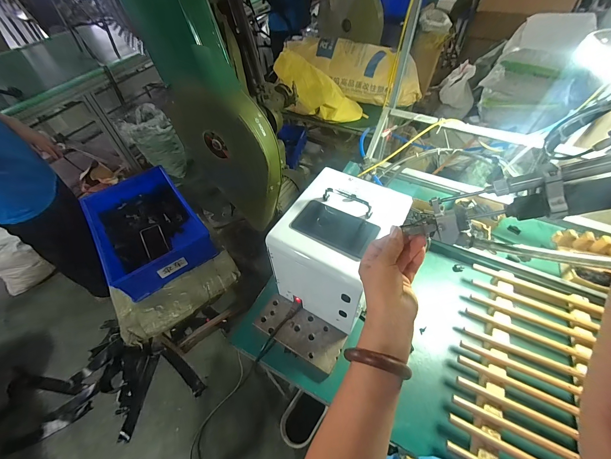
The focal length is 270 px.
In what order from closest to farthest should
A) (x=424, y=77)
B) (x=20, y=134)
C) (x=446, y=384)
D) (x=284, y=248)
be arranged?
(x=284, y=248), (x=446, y=384), (x=20, y=134), (x=424, y=77)

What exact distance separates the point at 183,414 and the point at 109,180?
5.878ft

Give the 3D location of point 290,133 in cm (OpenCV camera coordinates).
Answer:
(-13.5, -84.6, 235.3)

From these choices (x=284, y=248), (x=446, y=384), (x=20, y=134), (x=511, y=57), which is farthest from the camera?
(x=511, y=57)

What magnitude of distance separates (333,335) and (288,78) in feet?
3.905

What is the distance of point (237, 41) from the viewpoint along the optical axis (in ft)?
2.863

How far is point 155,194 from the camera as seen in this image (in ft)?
4.245

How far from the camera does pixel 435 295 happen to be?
0.749 metres

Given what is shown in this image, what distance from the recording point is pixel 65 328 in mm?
1504

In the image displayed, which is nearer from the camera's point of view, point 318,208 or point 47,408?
point 318,208

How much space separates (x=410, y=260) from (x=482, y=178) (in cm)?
106.2

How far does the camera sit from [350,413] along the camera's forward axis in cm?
29.1

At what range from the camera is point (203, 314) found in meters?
1.584

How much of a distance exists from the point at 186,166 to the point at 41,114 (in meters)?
0.962

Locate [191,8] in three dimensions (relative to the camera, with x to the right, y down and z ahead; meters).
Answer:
(-0.266, -0.515, 0.624)

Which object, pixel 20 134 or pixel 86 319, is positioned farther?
pixel 86 319

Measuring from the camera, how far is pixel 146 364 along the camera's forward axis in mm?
1463

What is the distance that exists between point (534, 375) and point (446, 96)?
97.83 inches

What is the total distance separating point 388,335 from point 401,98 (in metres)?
1.406

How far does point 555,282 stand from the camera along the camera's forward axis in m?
0.720

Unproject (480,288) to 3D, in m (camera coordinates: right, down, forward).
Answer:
(0.474, 0.159, 0.725)

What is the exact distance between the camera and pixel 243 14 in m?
0.828

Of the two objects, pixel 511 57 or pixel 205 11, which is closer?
pixel 205 11
